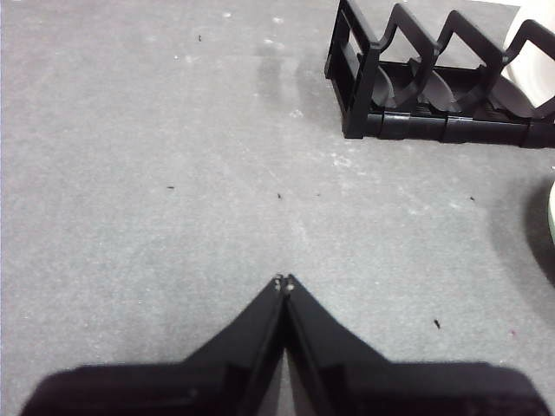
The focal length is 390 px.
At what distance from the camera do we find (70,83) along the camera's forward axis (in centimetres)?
33.6

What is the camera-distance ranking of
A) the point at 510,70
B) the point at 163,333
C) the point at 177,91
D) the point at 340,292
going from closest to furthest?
the point at 163,333
the point at 340,292
the point at 177,91
the point at 510,70

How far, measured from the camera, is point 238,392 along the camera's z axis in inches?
2.52

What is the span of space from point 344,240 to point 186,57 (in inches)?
10.42

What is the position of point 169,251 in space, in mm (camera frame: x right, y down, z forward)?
(-66, 25, 227)

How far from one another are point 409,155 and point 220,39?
25.2cm

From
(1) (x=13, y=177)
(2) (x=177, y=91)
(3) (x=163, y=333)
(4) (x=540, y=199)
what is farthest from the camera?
(2) (x=177, y=91)

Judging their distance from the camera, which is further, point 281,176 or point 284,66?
point 284,66

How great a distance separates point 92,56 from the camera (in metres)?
0.37

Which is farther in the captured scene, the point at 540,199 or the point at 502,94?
the point at 502,94

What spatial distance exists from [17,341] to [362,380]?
18.7cm

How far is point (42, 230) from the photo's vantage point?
226 mm

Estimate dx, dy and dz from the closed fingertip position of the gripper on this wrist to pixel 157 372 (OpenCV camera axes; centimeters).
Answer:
(-1.8, -0.4, -7.7)

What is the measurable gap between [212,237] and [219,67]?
0.727ft

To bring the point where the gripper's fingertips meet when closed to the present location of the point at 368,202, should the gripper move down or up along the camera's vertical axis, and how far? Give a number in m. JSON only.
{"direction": "up", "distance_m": 0.031}

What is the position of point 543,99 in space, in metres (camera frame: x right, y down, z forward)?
(0.244, -0.103, 0.372)

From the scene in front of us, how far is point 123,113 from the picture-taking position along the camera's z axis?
31.5 centimetres

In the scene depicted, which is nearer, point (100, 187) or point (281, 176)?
point (100, 187)

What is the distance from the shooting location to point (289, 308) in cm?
10.6

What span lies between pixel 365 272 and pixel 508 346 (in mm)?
83

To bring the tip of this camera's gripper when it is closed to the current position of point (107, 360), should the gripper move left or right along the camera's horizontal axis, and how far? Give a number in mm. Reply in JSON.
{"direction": "left", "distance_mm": 80}

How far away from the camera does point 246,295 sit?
8.36 inches

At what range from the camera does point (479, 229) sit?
0.896 feet

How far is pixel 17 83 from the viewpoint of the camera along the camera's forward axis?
1.069 feet

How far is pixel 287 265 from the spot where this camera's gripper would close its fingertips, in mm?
98

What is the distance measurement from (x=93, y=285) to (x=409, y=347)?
0.17 m

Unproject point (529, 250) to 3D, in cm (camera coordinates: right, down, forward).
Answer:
(16.4, 2.8, 26.4)
